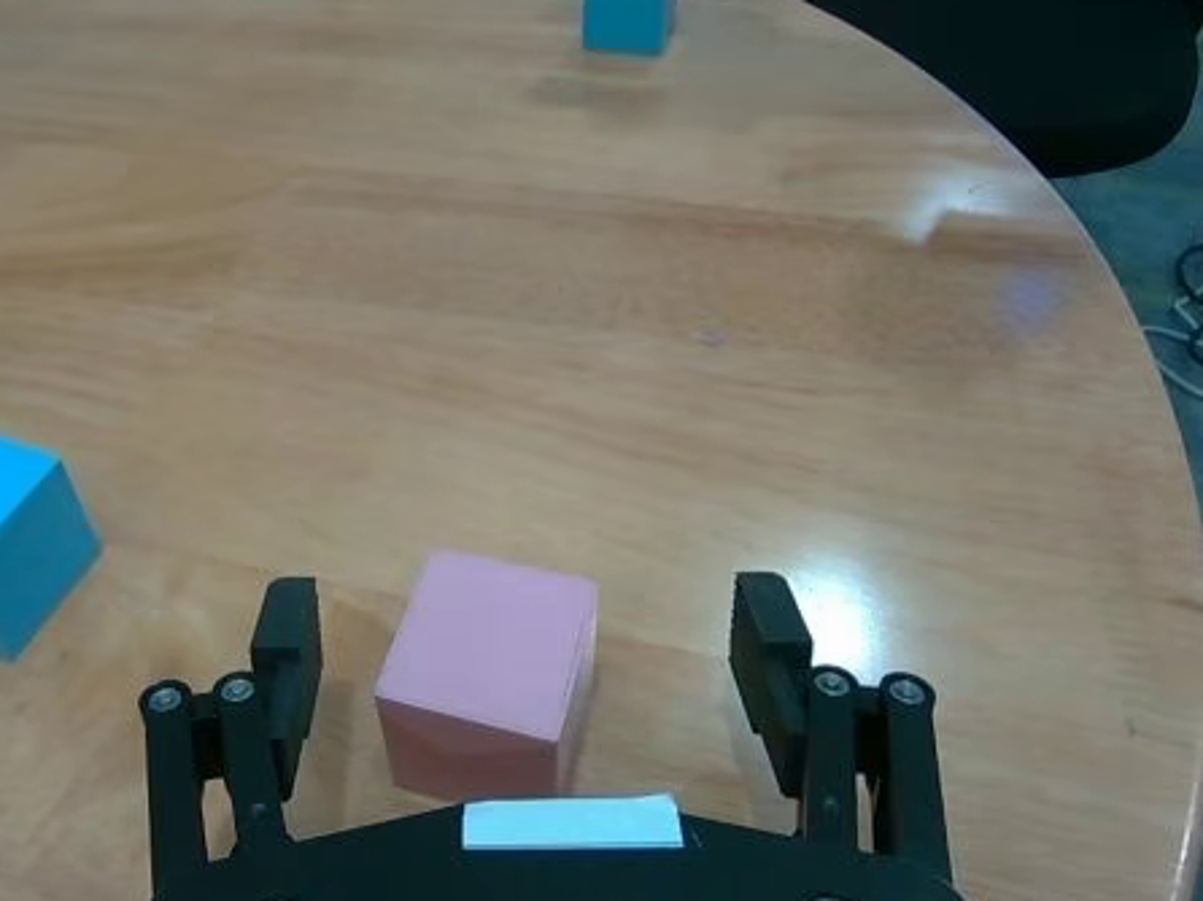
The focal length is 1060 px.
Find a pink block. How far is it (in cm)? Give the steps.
Location: (486, 673)
Opposite edges: (387, 663), (583, 701)
Size in pixels = sqrt((583 - 387)^2 + (701 - 663)^2) = 200 px
Physical size ≈ 3.1 cm
Depth = focal length * physical size / size in pixels = 1060 * 3.1 / 200 = 16.4 cm
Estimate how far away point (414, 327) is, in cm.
28.0
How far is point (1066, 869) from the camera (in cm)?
16.9
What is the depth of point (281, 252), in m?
0.310
